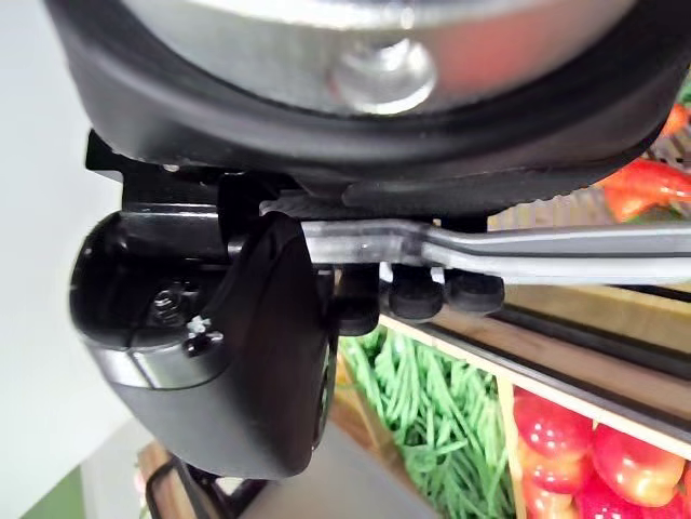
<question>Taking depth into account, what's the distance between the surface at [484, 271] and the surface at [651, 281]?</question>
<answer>Around 0.036 meters.</answer>
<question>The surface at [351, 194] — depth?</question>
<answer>Around 0.066 meters.</answer>
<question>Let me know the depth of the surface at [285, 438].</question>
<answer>Around 0.072 meters.</answer>
